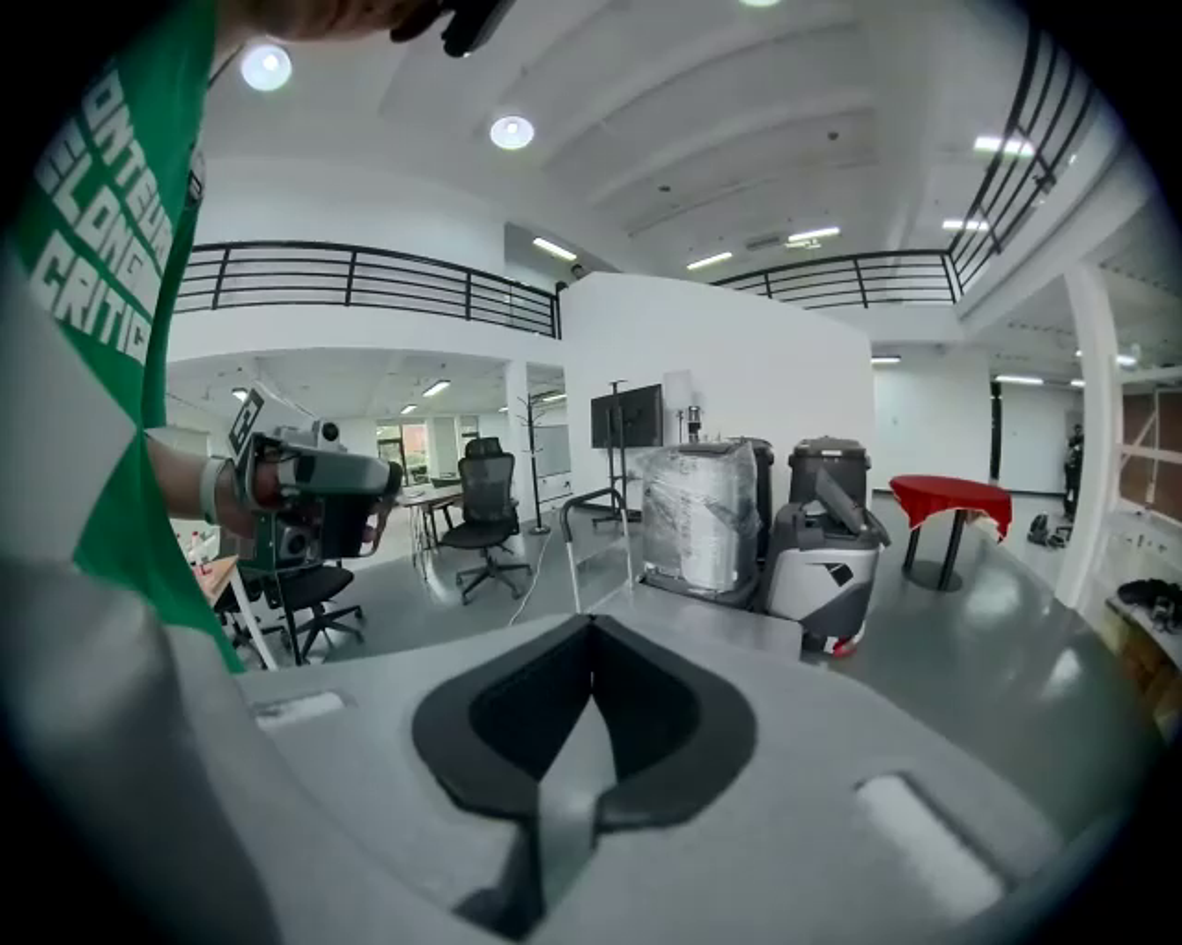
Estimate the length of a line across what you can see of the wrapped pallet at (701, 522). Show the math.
True size ~ 71.2 cm
Edges: (643, 522), (759, 522)
Apparent size = 759 - 643 = 116 px
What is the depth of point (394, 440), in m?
6.775
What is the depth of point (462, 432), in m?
8.064
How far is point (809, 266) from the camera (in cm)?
295.3
